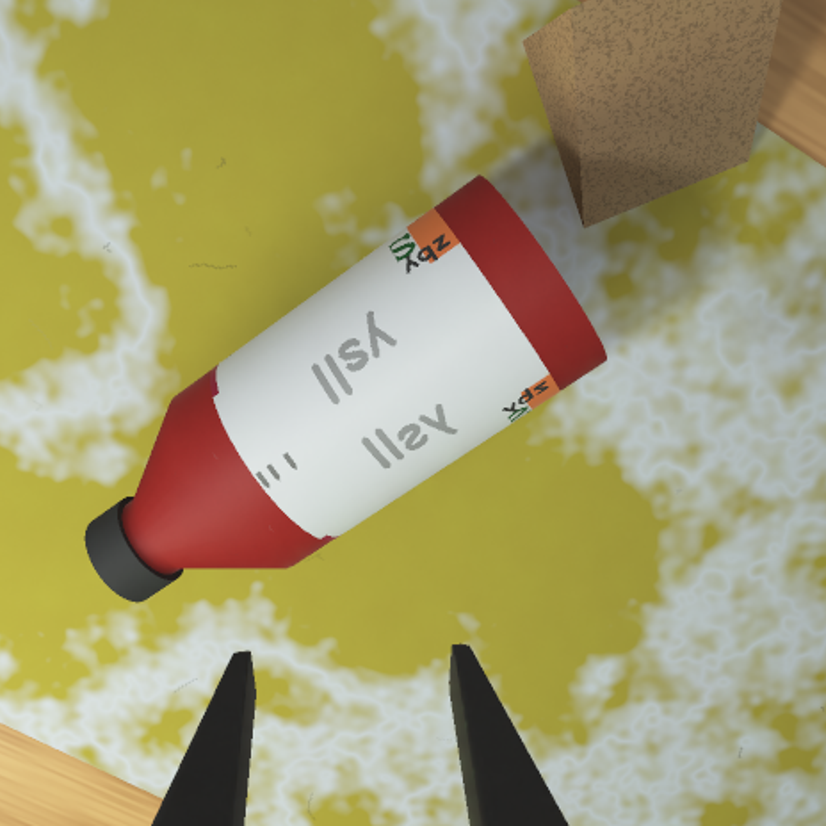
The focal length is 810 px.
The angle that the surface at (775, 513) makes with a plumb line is 90°.
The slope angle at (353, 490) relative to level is 27°.
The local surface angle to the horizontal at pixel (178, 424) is 58°.
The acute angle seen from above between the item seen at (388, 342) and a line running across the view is 35°.
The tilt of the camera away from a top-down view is 18°.
